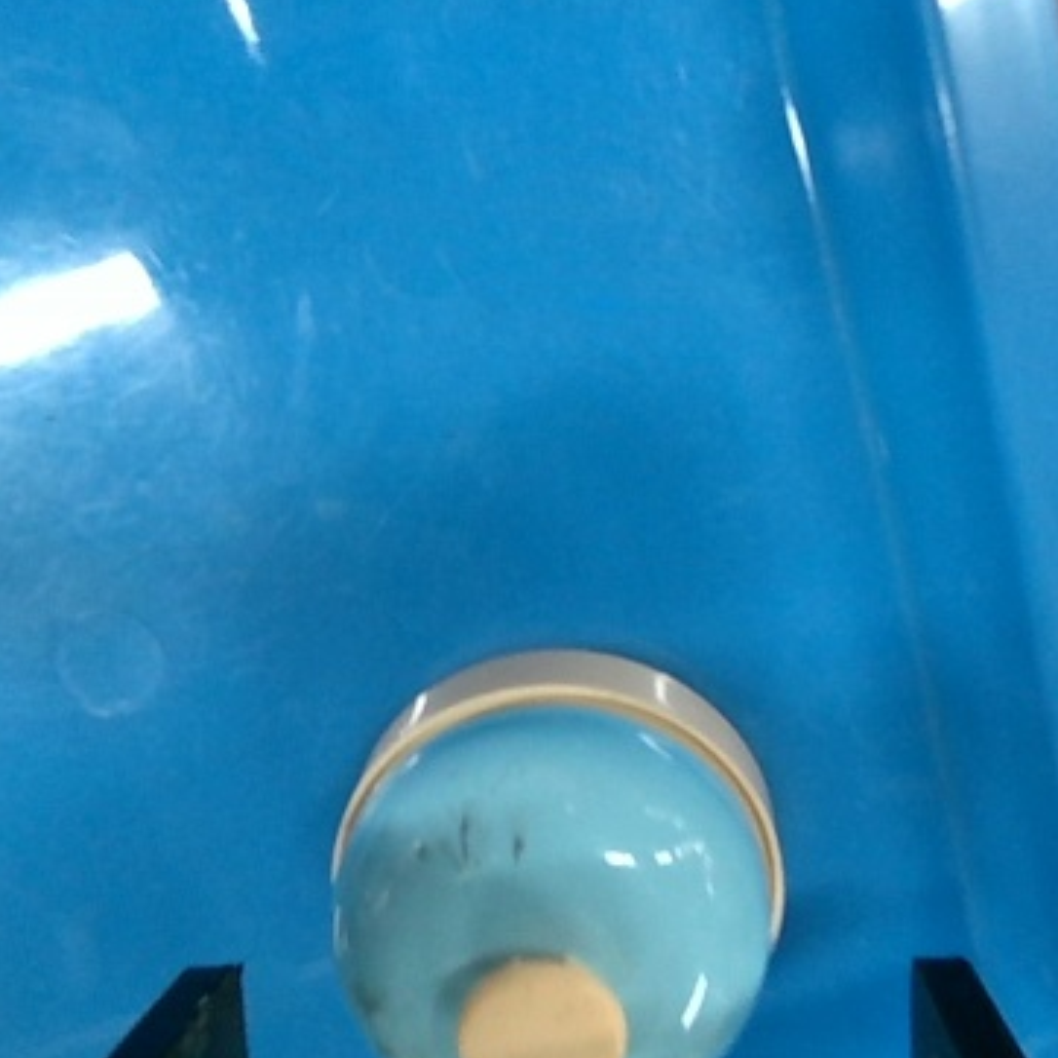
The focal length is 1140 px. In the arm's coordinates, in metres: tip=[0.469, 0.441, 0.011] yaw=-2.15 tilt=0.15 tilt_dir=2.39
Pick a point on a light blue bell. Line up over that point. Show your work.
Light blue bell: pixel (559, 889)
Going straight down, the gripper lands at: (578, 983)
Error right in the image ≈ 0.000 m
Error up in the image ≈ 0.026 m
Image right, in the arm's axes = (cos(yaw), sin(yaw)) = (cos(-2.15), sin(-2.15)) = (-0.547, -0.837)
Image up, in the arm's axes = (-sin(yaw), cos(yaw)) = (0.837, -0.547)
Move = error right × image right + error up × image up = 0.000 × (-0.547, -0.837) + 0.026 × (0.837, -0.547) = (0.022, -0.014) m
Target = tip + move = (0.469, 0.441) + (0.022, -0.014) = (0.491, 0.427) m
Length of the move = √(0.022² + (-0.014)²) = 0.026 m
Lined up to begin with (within 0.02 m)? 0.026 ≥ 0.02, so no
